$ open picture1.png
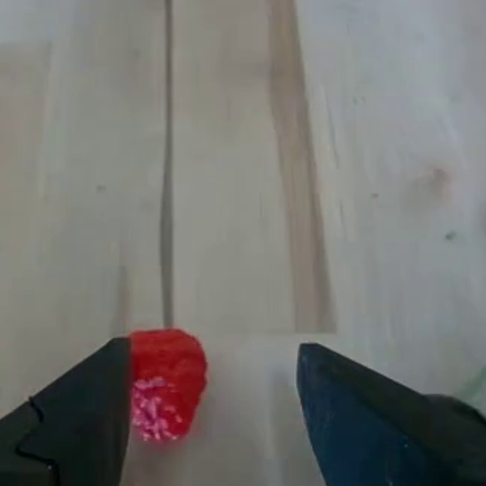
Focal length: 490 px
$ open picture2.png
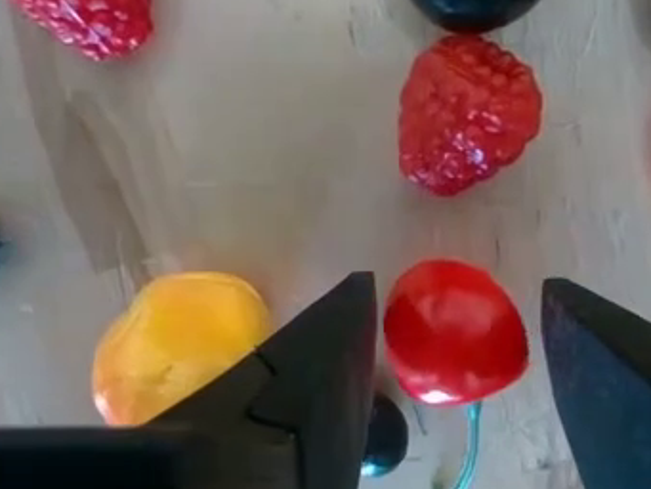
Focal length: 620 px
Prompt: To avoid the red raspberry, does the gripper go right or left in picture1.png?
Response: Right

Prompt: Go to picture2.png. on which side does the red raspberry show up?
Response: Right

